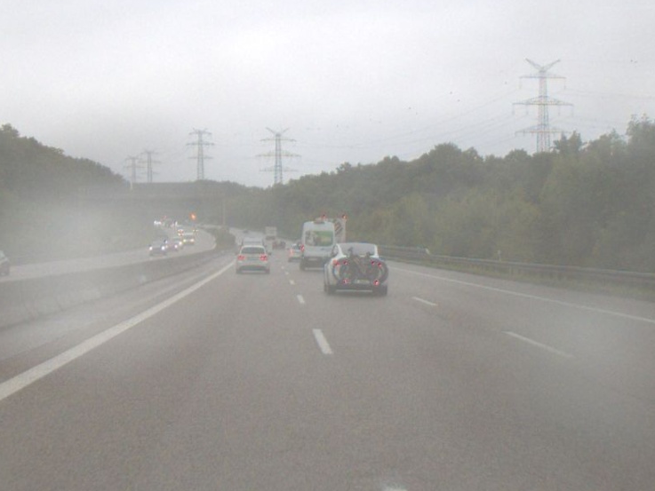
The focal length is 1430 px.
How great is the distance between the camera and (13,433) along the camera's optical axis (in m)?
11.9

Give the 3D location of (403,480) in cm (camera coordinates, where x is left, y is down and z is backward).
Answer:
(-51, 152, -971)

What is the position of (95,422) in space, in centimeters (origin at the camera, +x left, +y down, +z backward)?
(206, 149, -1268)

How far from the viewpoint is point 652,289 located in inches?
1863

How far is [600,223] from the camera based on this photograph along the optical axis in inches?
2982

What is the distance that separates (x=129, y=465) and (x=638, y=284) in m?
41.1

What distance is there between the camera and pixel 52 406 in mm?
13786

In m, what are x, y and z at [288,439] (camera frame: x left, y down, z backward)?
(0.32, 1.52, -11.80)

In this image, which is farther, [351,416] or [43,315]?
[43,315]

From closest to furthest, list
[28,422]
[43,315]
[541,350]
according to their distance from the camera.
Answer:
1. [28,422]
2. [541,350]
3. [43,315]

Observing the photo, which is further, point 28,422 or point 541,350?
point 541,350

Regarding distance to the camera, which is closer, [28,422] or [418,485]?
[418,485]

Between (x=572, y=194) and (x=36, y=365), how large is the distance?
58759 millimetres

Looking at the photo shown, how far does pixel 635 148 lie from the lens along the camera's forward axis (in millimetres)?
62253

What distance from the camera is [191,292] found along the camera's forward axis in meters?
46.5

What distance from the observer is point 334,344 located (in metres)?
22.8

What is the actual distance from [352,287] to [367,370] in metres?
24.9

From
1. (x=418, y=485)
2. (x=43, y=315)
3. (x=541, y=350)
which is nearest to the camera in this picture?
(x=418, y=485)

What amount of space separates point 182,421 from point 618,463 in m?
4.21

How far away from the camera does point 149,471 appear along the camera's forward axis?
32.0 feet

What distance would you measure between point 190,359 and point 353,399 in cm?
508

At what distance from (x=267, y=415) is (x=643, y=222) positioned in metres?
51.4

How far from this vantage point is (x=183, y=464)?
10.0 m
